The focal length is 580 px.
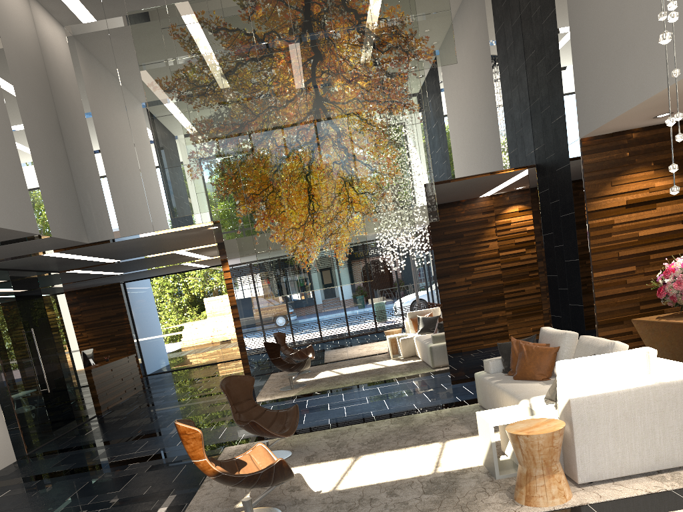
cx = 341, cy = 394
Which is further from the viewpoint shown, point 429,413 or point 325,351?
point 325,351

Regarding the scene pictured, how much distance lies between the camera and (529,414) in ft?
14.5

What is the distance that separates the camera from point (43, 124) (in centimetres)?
705

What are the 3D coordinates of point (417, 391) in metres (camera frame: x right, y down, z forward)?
(1.10, -0.04, 8.26)

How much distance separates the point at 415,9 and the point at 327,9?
100 centimetres

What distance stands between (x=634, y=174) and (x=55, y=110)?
23.6 feet

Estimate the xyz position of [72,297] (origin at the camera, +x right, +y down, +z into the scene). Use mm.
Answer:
(-7725, -2789, 16508)

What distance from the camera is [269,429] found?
6.12 metres

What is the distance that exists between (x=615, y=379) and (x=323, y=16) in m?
5.28

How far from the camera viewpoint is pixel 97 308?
16.6 m

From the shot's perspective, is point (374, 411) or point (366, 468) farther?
point (374, 411)

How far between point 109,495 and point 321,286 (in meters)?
3.40

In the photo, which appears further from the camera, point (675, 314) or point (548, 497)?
point (675, 314)

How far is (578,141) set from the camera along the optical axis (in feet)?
21.1

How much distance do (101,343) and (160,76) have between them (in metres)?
11.5

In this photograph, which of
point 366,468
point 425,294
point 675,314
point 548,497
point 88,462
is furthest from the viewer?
point 425,294

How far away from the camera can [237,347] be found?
17209 mm

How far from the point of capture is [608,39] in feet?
18.0

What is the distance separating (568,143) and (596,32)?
1208mm

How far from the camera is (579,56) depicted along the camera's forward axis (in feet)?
20.0

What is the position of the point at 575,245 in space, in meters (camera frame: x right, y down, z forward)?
(2.84, -1.80, 6.99)

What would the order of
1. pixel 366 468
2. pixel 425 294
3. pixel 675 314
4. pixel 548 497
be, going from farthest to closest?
pixel 425 294 > pixel 675 314 > pixel 366 468 > pixel 548 497

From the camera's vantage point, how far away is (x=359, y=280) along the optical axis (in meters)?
7.07
